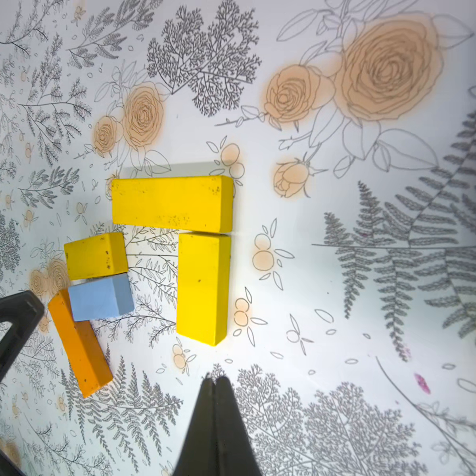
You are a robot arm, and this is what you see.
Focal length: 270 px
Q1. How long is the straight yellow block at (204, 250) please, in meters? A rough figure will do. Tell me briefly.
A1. close to 0.06 meters

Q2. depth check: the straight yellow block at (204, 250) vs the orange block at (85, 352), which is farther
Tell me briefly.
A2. The orange block, I'd say.

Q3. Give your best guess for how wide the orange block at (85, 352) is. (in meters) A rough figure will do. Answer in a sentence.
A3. That'd be about 0.03 meters.

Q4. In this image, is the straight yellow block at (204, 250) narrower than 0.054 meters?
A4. yep

